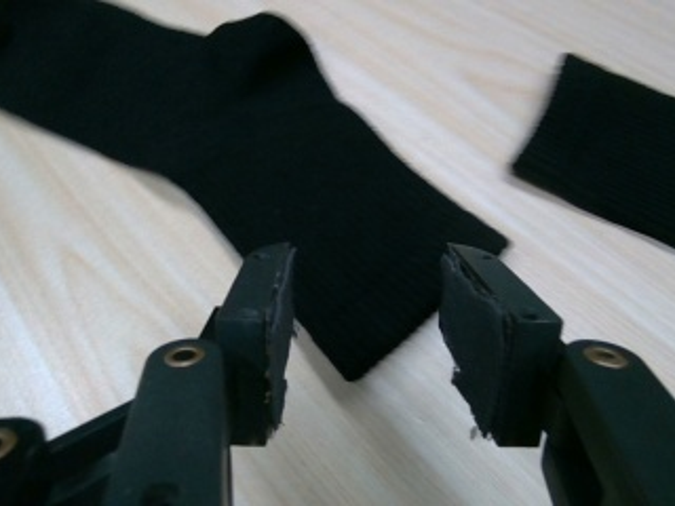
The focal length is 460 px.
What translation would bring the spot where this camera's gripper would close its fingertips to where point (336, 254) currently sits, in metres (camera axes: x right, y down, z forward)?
(-0.007, -0.006, 0.048)

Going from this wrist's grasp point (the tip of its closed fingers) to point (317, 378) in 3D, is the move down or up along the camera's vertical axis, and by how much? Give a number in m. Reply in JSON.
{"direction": "down", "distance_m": 0.032}

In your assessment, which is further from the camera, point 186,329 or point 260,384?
point 186,329

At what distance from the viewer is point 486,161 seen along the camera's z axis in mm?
184

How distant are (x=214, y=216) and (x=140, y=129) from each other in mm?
57

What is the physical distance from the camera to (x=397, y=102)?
0.656 feet

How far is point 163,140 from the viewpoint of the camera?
18.8 cm

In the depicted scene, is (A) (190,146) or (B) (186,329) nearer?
(B) (186,329)

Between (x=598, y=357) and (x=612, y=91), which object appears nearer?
(x=598, y=357)

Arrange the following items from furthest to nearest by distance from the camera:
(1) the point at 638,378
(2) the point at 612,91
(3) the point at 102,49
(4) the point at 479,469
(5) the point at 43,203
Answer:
(3) the point at 102,49
(2) the point at 612,91
(5) the point at 43,203
(4) the point at 479,469
(1) the point at 638,378

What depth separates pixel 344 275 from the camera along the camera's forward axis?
154mm

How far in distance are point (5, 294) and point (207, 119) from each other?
100 mm

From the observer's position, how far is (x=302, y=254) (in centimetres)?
16.1

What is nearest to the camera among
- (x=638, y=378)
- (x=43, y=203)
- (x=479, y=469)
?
(x=638, y=378)

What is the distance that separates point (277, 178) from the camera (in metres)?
0.177

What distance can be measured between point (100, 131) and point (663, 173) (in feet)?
0.743

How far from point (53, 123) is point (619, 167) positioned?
0.232 m

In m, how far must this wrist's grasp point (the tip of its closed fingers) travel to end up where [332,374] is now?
0.044

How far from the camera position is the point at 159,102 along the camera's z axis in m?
0.199

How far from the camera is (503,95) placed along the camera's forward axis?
202 millimetres

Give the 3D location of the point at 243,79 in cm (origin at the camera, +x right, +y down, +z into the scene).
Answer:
(-4.2, -7.7, 20.1)

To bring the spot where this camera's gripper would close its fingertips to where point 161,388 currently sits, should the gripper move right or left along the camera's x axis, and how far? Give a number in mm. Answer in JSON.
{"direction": "left", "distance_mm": 30}

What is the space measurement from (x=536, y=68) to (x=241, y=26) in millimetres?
138

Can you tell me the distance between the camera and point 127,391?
0.139 metres

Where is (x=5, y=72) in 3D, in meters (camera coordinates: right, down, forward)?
(-0.154, -0.084, 0.208)

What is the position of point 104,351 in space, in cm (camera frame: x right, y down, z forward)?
(-7.5, 3.2, 14.5)

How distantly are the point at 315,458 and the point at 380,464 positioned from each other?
1.9cm
